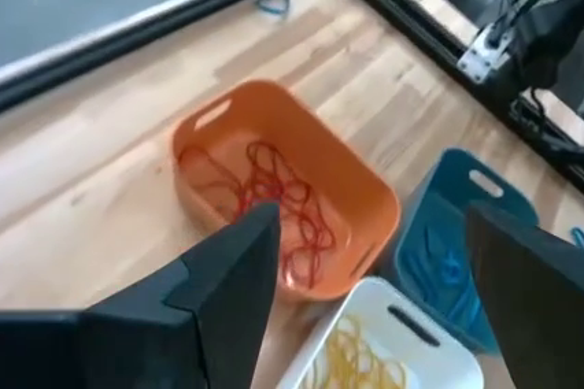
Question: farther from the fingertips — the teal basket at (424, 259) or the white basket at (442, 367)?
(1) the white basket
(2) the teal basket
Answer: 2

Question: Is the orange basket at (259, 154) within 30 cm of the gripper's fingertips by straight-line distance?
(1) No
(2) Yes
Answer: 1

